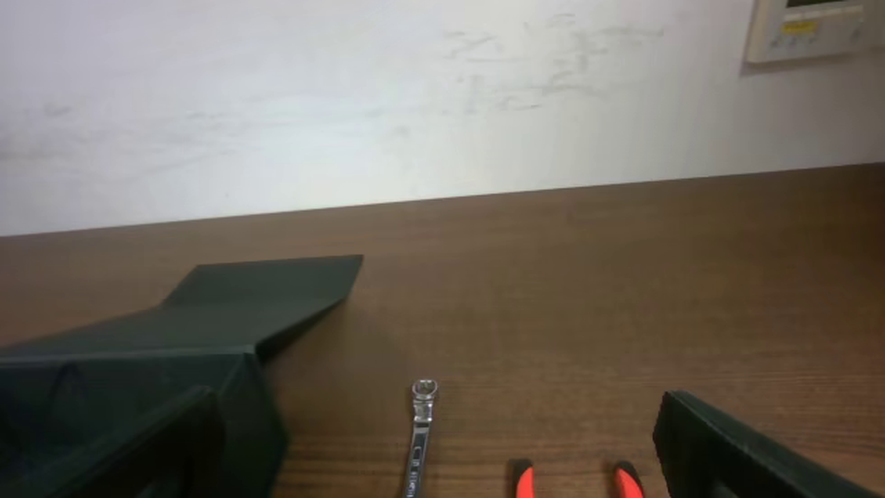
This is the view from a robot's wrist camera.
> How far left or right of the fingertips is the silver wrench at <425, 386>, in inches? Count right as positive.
-0.4
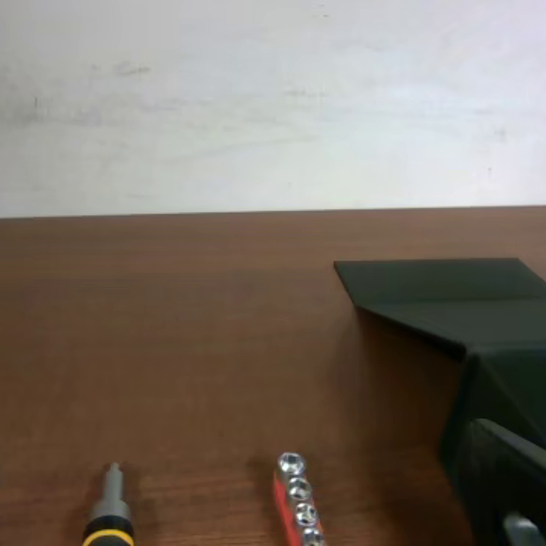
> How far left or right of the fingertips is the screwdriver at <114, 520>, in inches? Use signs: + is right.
-2.2
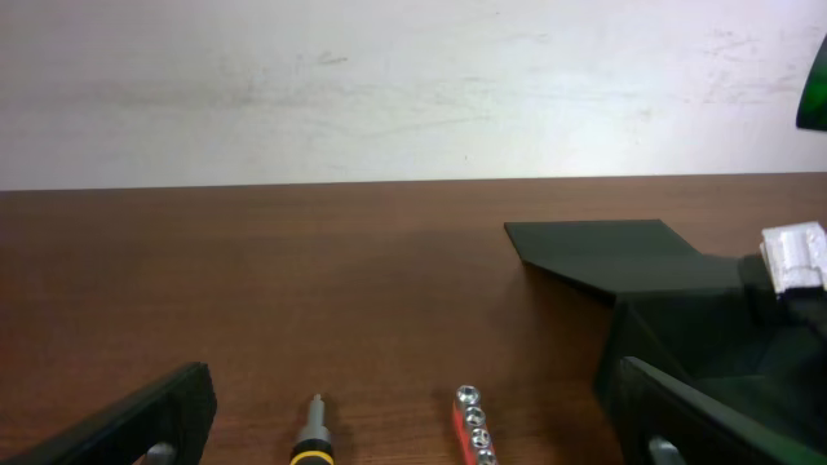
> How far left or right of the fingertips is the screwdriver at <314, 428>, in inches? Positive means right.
-2.4
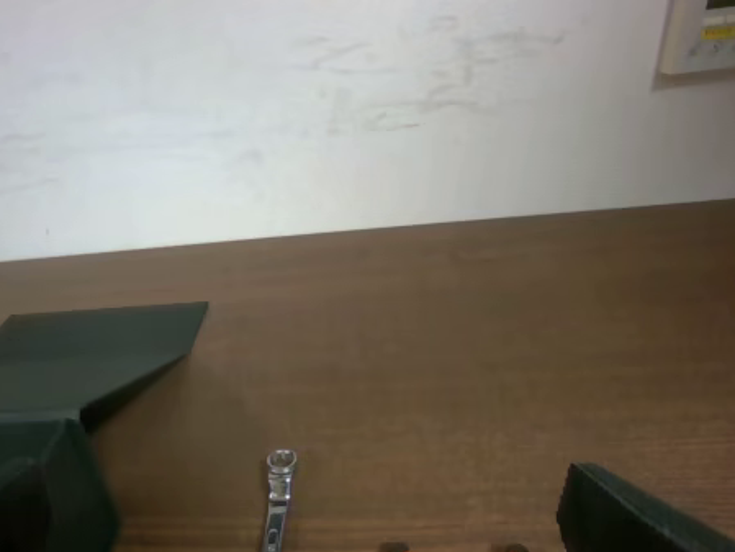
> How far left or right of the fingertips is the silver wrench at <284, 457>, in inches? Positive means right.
-0.5
